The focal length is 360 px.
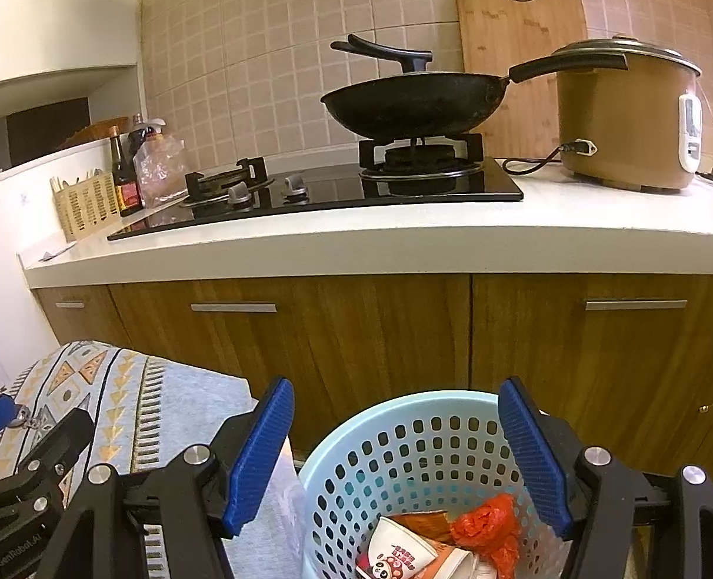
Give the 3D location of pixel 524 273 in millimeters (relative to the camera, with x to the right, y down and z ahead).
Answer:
(163, -17, 328)

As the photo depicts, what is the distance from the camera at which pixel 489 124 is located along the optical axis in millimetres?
716

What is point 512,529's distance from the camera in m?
0.311

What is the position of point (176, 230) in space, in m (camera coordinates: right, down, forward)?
(-0.284, -0.092, 0.514)

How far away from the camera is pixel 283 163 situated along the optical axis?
0.959 m

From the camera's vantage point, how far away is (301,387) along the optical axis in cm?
50.8

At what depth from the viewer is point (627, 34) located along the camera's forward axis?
21.14 inches

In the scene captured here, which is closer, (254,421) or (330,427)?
(254,421)

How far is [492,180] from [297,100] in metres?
0.642

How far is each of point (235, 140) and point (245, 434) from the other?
105.0 cm

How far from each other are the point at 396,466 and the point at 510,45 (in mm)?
863

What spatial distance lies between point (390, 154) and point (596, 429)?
1.856 feet

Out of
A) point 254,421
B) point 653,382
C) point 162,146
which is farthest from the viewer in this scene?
point 162,146

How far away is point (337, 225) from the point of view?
1.237ft

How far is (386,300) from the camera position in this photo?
403 millimetres

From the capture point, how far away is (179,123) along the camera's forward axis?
3.201 ft

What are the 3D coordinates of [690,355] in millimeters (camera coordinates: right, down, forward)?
(437, 87, 320)

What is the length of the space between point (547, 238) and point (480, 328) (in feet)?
0.433

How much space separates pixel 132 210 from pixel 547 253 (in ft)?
3.382

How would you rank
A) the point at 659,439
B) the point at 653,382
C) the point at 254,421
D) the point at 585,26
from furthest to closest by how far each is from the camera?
the point at 585,26 > the point at 659,439 > the point at 653,382 > the point at 254,421

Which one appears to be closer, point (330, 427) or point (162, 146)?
point (330, 427)

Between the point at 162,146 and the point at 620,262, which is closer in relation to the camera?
the point at 620,262

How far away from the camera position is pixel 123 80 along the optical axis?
0.921 meters
